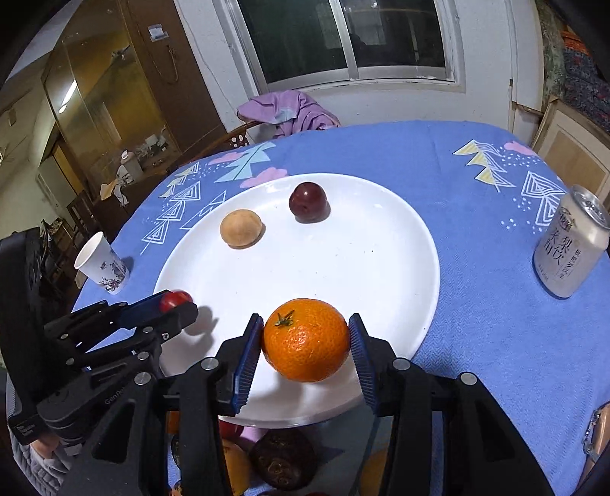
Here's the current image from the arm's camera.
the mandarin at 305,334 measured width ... 42 millimeters.
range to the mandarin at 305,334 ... 101 millimeters.
